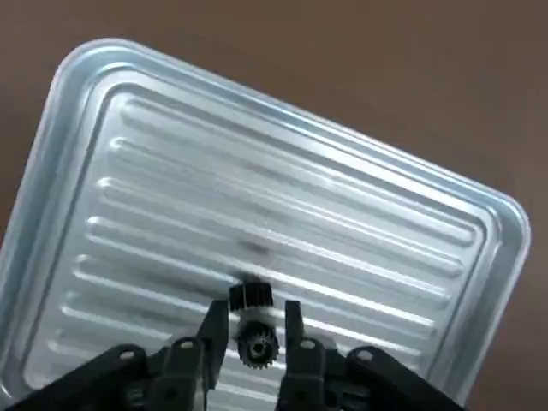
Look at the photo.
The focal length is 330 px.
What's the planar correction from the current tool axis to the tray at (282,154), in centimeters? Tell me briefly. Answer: Go 1.2 cm to the right and 7.7 cm up.
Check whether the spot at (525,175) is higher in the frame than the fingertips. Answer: Yes.
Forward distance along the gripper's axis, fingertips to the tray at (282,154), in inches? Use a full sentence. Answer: The gripper's remaining advance to be level with the tray at (282,154) is 0.9 in.
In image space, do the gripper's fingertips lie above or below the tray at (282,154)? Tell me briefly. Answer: The gripper's fingertips appear below the tray at (282,154) in the camera image.
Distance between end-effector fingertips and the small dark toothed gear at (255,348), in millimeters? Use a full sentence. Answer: The distance from the fingertips to the small dark toothed gear at (255,348) is 27 mm.
